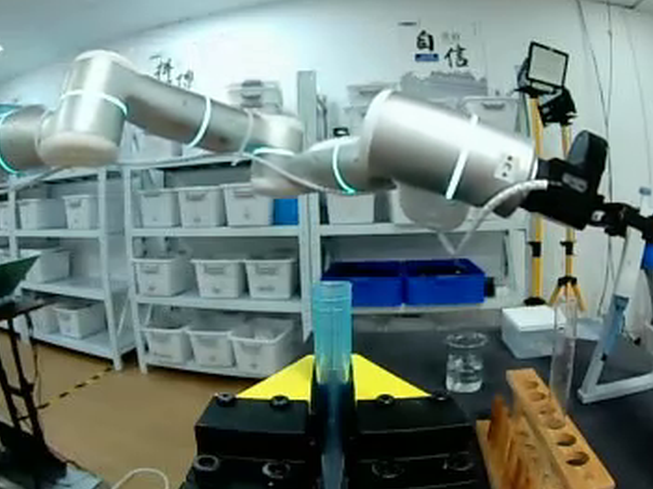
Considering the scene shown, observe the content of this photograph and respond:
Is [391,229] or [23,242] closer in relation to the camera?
[391,229]

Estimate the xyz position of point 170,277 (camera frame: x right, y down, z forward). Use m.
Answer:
(-0.937, 0.210, 2.227)

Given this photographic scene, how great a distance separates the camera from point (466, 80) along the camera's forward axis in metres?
2.323

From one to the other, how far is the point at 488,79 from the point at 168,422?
2817 millimetres

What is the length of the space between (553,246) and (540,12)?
1.703 m

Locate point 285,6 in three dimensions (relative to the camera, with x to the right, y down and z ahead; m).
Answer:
(-0.312, -1.739, 2.494)

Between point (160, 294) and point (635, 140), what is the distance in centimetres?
342.6

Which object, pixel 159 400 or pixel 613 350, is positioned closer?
pixel 613 350

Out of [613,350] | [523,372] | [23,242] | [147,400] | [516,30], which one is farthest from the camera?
[23,242]

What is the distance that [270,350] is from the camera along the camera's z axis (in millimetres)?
2123

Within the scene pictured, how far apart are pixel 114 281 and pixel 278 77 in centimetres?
190.8

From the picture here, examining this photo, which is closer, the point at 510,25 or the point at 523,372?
the point at 523,372

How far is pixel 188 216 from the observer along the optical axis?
221.2 centimetres

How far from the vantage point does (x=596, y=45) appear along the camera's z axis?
2.117m

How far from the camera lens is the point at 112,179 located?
2524 millimetres

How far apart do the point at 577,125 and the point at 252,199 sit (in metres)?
2.206

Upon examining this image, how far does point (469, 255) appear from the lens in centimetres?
243.8

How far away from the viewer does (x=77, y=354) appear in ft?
8.286

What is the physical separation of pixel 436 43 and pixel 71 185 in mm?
3114

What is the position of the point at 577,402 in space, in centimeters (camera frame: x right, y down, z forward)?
(35.7, 23.4, 44.7)

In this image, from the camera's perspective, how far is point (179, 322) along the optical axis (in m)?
2.573

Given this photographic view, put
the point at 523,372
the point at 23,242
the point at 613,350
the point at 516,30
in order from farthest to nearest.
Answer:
1. the point at 23,242
2. the point at 516,30
3. the point at 613,350
4. the point at 523,372

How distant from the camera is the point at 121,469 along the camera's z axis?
129.8 cm
